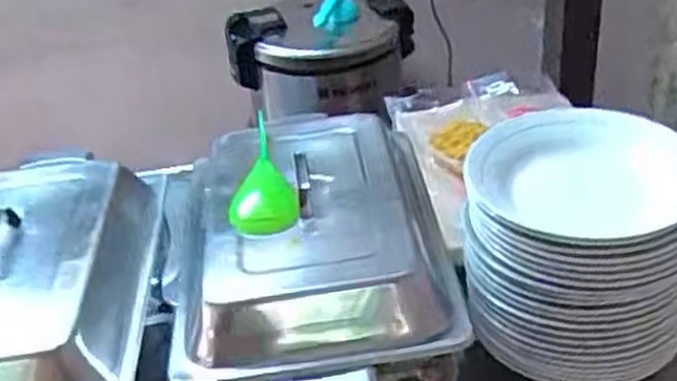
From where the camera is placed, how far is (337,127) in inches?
35.35

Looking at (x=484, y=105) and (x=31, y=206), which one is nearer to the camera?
(x=31, y=206)

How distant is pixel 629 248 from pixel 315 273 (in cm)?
28.2

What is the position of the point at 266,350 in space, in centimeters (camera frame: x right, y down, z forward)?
(-6.1, 13.6, 68.2)

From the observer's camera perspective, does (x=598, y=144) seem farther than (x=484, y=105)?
No

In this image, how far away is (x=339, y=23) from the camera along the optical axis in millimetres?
2057

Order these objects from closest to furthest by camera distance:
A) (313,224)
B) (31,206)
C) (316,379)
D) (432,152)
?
(316,379) < (313,224) < (31,206) < (432,152)

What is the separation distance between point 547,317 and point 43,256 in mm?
489

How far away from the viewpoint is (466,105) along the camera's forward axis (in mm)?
1345

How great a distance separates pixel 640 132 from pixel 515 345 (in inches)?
10.31

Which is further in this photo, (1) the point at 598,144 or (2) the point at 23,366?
(1) the point at 598,144

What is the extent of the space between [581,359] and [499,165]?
0.220 metres

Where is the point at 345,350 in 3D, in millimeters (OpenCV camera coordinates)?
(6, 134, 672)

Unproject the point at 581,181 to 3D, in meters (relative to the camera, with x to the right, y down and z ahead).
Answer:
(0.263, -0.010, 0.859)

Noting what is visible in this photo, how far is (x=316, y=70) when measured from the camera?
1.915 meters

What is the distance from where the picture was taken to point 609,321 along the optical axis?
29.86 inches

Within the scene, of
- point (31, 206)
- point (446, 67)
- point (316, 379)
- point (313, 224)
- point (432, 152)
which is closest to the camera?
point (316, 379)

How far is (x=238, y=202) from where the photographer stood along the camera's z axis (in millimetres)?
821

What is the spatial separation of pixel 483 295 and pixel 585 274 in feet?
0.364

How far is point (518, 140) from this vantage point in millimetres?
861

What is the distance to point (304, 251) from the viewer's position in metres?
0.729

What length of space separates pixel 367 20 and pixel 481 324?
4.239 feet

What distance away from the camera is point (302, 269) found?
0.699m
